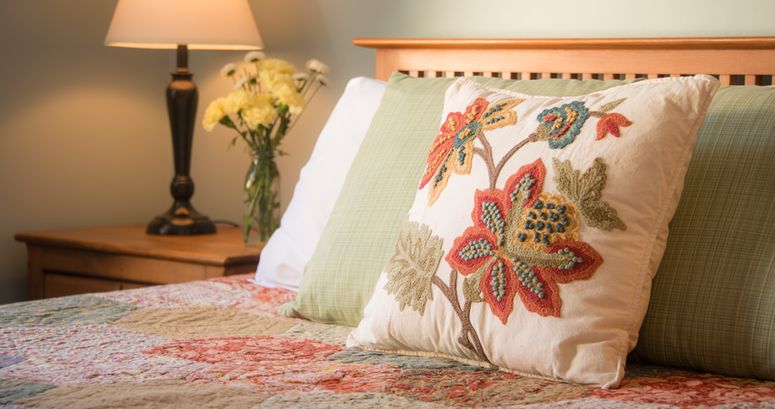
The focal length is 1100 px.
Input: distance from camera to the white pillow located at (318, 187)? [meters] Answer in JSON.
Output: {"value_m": 1.99}
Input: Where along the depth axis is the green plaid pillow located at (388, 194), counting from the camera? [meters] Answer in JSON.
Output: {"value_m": 1.71}
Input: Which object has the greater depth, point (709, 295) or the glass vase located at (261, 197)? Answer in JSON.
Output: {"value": "glass vase located at (261, 197)"}
